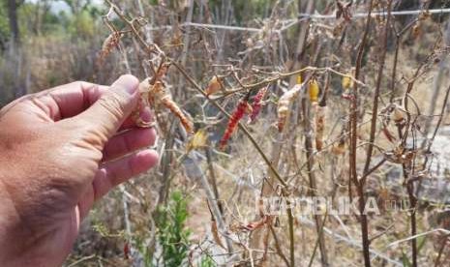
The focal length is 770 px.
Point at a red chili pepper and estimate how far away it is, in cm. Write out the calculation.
Location: (234, 121)
Edges: (221, 148), (248, 95)
Size in the image = sqrt((248 - 221)^2 + (148 - 95)^2) = 59 px
Physical size: about 4.7 cm
Distance = focal length * physical size / size in the image = 770 * 4.7 / 59 = 61.3 cm
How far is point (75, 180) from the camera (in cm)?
61.3
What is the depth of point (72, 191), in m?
0.616
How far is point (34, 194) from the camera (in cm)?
59.9
